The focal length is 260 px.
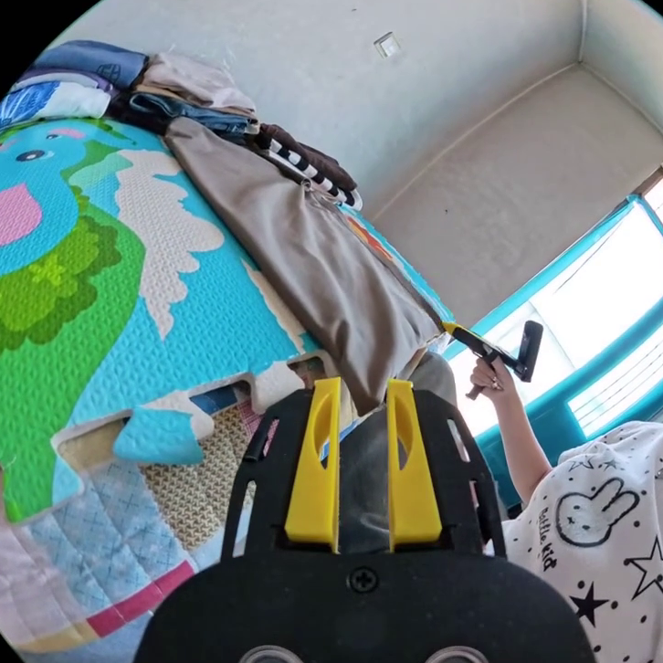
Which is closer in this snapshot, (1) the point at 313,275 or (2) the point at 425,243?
(1) the point at 313,275

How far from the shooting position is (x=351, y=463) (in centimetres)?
44.9

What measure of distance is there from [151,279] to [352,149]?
154.7 cm

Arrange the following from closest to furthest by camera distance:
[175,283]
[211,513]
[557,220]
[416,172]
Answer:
[211,513] < [175,283] < [557,220] < [416,172]

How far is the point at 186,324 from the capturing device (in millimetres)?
170

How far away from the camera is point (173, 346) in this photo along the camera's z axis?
154mm

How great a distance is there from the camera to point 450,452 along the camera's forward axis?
72mm

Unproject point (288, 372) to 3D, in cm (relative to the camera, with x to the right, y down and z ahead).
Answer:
(-3.5, 3.1, 20.3)

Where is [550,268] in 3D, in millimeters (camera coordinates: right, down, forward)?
(1503, -523, 1388)

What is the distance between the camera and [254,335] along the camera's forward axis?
20.3 centimetres

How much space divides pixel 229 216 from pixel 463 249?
177.0cm

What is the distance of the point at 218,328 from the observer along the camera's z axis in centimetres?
18.6

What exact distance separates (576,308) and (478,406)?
118.4cm

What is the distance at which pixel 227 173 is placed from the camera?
41.6 cm

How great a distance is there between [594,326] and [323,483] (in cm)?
238.2

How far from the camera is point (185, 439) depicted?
123mm

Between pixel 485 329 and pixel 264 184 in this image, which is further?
pixel 485 329

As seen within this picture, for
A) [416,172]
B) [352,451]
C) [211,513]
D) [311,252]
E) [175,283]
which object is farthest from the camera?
[416,172]

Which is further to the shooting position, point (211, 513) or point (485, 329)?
point (485, 329)

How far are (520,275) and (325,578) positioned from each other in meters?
1.992

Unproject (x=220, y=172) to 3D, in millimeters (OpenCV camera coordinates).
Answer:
(-200, -283, 398)

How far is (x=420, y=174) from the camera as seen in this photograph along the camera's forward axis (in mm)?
1729

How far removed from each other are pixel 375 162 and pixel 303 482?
6.083 feet
